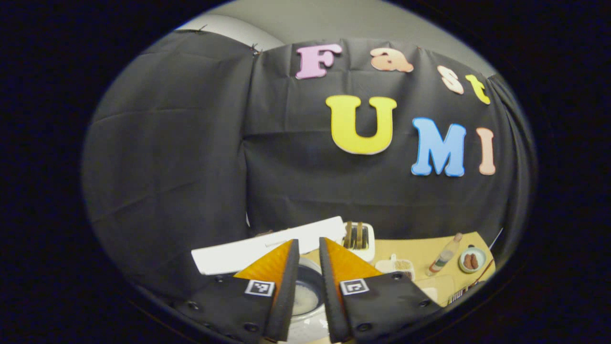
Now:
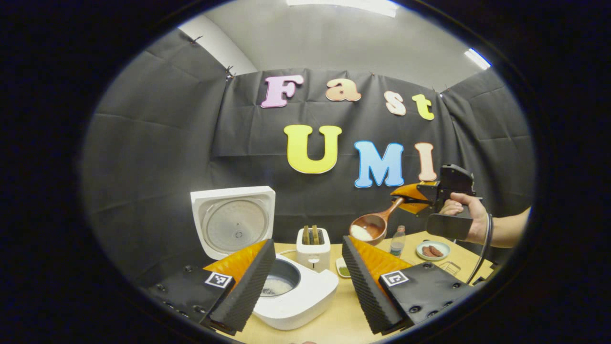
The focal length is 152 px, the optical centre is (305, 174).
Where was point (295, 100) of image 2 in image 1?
[335, 69]
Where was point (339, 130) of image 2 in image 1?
[393, 102]
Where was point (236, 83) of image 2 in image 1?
[264, 58]
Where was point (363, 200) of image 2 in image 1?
[420, 190]
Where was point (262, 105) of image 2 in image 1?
[298, 76]
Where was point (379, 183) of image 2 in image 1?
[438, 171]
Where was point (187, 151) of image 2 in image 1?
[214, 133]
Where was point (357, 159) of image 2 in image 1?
[416, 140]
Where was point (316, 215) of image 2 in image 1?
[366, 204]
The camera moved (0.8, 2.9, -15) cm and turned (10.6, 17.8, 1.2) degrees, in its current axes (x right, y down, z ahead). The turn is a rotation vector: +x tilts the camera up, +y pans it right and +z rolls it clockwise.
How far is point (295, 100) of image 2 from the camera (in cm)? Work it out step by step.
Match in image 1: (335, 69)
Lens distortion: too large to triangulate
Estimated depth ≈ 93.5 cm
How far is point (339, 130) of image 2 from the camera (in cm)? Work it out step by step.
Match in image 1: (393, 102)
Lens distortion: too large to triangulate
Estimated depth ≈ 91.2 cm
